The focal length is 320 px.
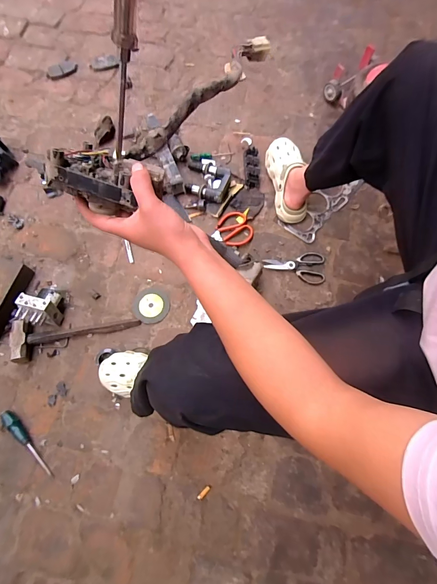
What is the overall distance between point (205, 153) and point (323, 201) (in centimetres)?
42.0

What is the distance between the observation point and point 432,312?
350mm

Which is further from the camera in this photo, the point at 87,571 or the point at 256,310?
the point at 87,571

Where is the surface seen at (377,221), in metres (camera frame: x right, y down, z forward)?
(0.500, -0.223, 1.009)

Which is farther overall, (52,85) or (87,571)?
(52,85)

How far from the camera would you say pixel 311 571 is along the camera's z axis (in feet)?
2.331

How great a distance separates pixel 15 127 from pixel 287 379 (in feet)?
4.109

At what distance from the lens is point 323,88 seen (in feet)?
3.817

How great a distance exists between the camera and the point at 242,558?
2.382 ft

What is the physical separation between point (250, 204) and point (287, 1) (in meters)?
0.964

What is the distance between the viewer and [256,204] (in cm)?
99.9

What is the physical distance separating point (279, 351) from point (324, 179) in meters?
0.603

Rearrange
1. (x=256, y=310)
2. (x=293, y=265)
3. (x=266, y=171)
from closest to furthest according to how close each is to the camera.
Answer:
(x=256, y=310) < (x=293, y=265) < (x=266, y=171)

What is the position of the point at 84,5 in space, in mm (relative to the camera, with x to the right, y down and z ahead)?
(-528, -1123, 1259)

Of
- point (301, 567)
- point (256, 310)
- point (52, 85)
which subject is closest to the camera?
point (256, 310)

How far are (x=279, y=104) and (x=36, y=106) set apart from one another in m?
0.858

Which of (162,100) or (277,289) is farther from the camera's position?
(162,100)

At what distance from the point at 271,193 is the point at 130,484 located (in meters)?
0.901

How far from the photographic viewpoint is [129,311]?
2.977ft

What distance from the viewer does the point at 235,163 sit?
3.478 ft

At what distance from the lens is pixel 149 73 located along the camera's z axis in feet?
3.862

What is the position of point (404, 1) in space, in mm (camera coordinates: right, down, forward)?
(754, -1177, 1301)

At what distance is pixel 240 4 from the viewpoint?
1.278 metres
